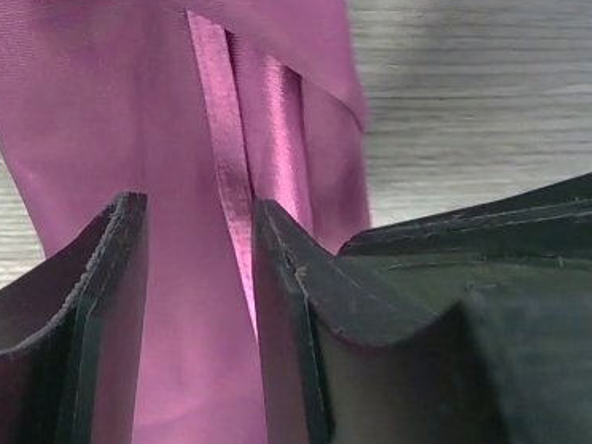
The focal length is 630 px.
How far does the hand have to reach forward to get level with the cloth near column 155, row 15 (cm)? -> 2.9 centimeters
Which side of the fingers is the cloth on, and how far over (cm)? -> Left by 0.9 centimeters
